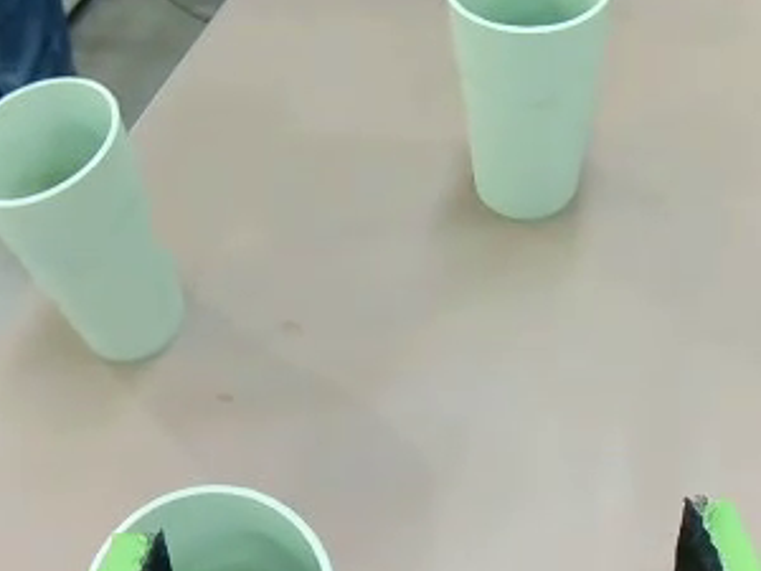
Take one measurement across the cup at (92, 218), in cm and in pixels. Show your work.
True size: about 7.4 cm
Edges: (10, 248), (144, 201)
Apparent size = sqrt((144 - 10)^2 + (248 - 201)^2) = 142 px
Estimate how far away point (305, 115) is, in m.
0.66
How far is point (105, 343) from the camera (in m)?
0.53
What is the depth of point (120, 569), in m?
0.12
